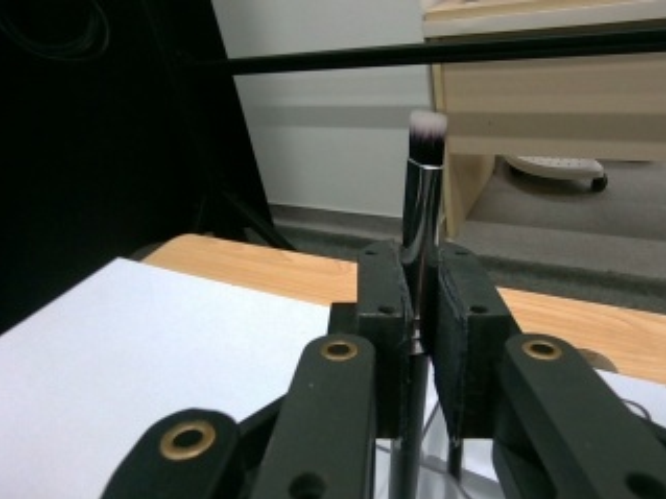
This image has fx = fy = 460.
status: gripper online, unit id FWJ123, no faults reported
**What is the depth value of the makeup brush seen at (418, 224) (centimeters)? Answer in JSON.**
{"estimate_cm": 8.8}

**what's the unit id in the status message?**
the unit id is FWJ123.

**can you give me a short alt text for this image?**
black gripper jaws holding a makeup brush upright above a white-covered table.

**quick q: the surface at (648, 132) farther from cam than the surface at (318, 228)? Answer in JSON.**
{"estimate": false}

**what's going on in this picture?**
a black robot gripper is holding a dark-handled brush upright over a wooden table with a white sheet on it, with office furniture in the background.

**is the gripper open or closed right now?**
it's closed around the handle of a brush.

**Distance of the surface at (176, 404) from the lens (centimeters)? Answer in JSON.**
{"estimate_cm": 37.5}

